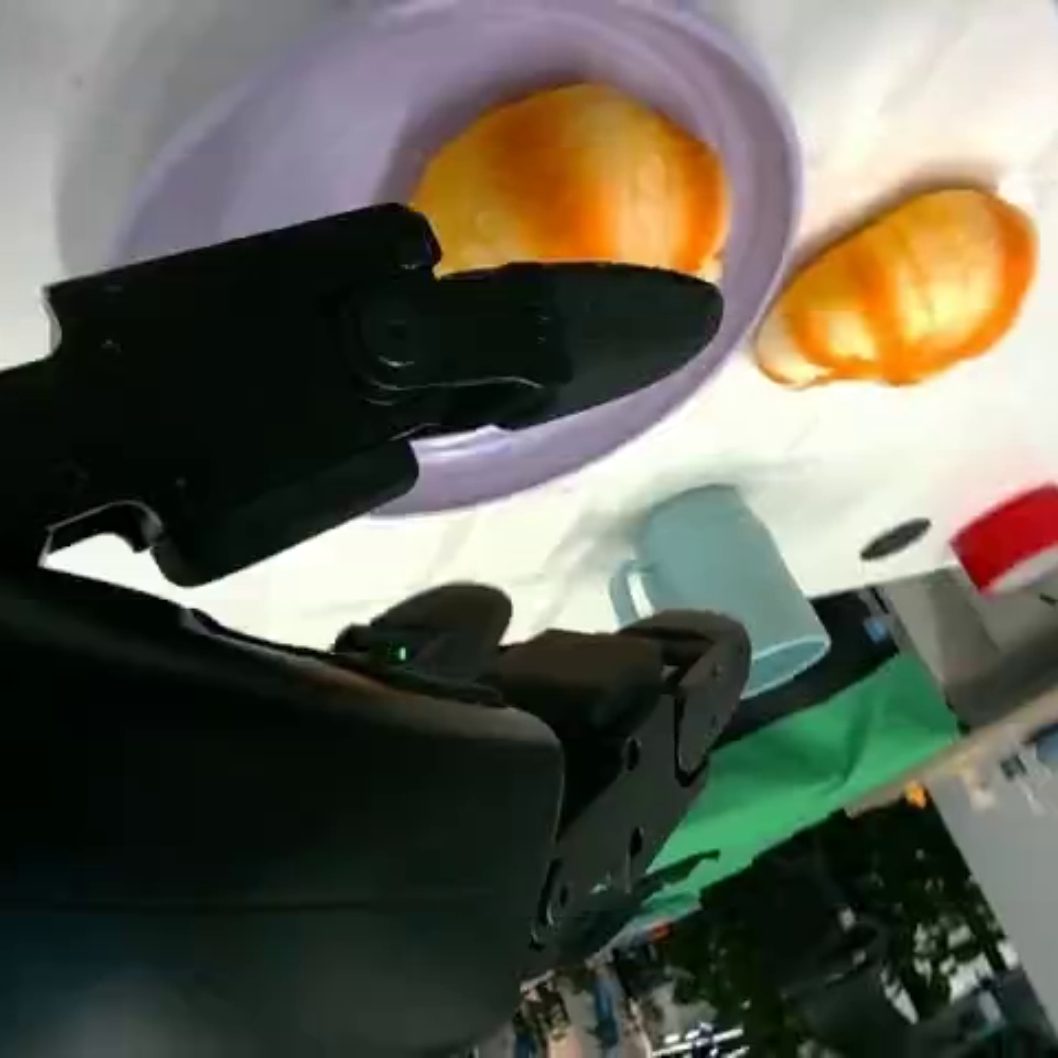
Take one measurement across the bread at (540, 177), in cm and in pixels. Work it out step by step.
Physical size ≈ 7.9 cm
Edges: (422, 176), (724, 181)
Size in pixels = √((724 - 422)² + (181 - 176)²) = 302 px
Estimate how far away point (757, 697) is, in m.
1.053
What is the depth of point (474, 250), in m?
0.214
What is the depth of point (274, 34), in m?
0.181
